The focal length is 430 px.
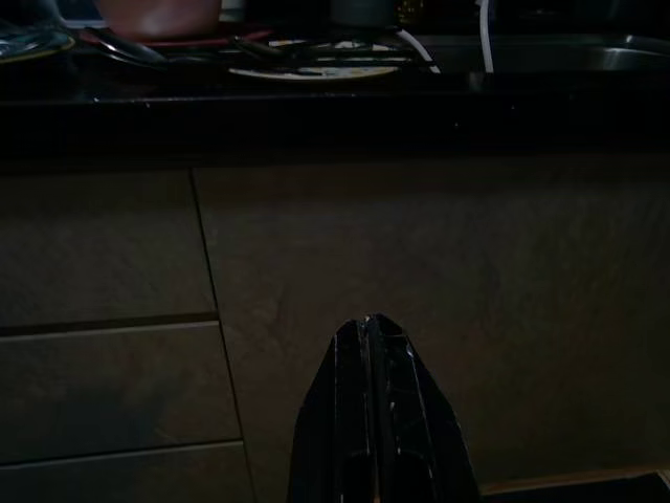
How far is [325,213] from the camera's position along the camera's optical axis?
420 millimetres

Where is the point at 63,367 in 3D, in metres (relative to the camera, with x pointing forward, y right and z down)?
(0.497, -0.324, 0.138)

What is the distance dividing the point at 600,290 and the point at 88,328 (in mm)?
615

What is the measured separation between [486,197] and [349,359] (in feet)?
1.254

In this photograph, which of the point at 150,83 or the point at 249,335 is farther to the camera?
the point at 249,335

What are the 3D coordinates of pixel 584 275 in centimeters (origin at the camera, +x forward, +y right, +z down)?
(51.9, 30.0, 3.0)

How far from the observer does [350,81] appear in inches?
14.37

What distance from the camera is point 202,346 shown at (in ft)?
1.667

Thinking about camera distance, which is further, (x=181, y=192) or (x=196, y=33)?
(x=196, y=33)

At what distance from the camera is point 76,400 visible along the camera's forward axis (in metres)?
0.534

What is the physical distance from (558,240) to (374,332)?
0.452 metres

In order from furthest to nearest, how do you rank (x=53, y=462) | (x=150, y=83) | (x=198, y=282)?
(x=53, y=462), (x=198, y=282), (x=150, y=83)

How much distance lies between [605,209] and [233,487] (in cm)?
69.1

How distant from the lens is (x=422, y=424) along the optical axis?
7.1cm

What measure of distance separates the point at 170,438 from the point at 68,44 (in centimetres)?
50.9

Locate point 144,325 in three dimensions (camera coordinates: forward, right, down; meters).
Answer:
(0.479, -0.219, 0.085)

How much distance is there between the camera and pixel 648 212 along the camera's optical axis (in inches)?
18.62

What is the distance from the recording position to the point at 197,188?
1.275 ft

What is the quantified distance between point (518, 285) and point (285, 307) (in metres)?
0.281

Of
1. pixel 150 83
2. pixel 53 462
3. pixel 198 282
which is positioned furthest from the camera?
pixel 53 462

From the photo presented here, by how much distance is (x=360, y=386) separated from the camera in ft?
0.264

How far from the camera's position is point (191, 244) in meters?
0.423
